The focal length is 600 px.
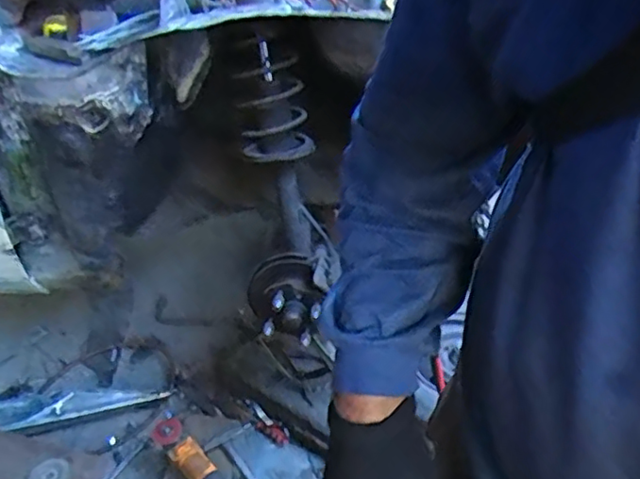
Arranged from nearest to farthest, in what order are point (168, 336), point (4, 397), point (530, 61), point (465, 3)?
point (530, 61) < point (465, 3) < point (4, 397) < point (168, 336)

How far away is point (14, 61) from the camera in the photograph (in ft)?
3.45

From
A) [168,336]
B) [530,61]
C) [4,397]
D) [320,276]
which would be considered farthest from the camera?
[168,336]

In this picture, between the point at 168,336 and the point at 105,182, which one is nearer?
the point at 105,182

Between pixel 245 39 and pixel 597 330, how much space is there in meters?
1.03

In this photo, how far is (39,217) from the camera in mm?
1204

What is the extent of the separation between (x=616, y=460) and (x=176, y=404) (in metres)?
1.44

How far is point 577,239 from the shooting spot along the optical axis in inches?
11.13

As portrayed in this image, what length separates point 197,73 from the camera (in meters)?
1.26

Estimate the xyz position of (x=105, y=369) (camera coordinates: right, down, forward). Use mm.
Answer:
(-621, 376, 1744)

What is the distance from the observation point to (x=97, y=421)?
155.0 cm

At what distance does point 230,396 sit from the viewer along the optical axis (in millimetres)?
1628

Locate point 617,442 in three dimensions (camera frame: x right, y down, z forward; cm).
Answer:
(14.3, 9.8, 28.3)

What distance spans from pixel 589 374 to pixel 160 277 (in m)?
1.92

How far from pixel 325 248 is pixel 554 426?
3.248ft

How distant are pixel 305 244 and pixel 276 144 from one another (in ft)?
0.75

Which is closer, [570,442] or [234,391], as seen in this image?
[570,442]

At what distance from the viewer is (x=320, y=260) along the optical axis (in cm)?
126.6

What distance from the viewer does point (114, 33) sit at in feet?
3.76

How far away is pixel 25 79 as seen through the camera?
1.05 m

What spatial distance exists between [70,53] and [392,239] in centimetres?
90.6

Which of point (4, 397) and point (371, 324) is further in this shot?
point (4, 397)

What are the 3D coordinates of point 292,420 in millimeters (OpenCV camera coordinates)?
(-69, 452, 1496)
